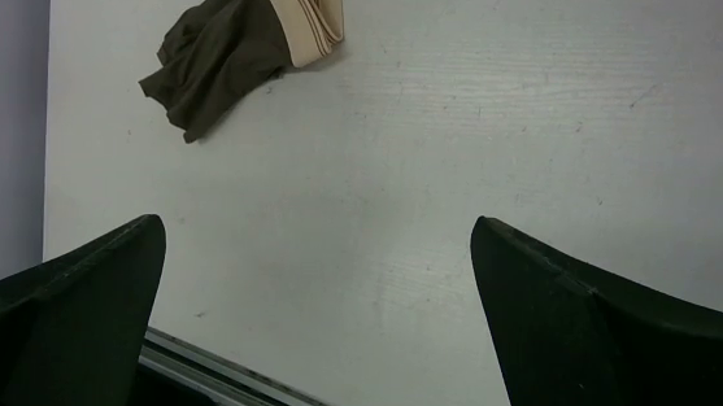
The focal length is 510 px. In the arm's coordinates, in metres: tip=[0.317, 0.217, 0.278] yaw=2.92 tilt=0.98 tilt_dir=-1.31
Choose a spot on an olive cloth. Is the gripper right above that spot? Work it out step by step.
Olive cloth: pixel (273, 18)
Going straight down, the gripper lands at: (518, 178)
Offset right in the image ≈ -0.202 m
Offset up in the image ≈ 0.137 m
Image right, in the arm's axes = (cos(yaw), sin(yaw)) = (cos(2.92), sin(2.92)) = (-0.976, 0.220)
Image up, in the arm's axes = (-sin(yaw), cos(yaw)) = (-0.220, -0.976)
Move = offset right * image right + offset up * image up = -0.202 * (-0.976, 0.220) + 0.137 * (-0.220, -0.976) = (0.167, -0.178) m
Target = tip + move = (0.317, 0.217) + (0.167, -0.178) = (0.484, 0.039) m
Length of the move = sqrt(0.167^2 + (-0.178)^2) = 0.244 m
Lined up (within 0.02 m)? 0.244 >= 0.02, so no
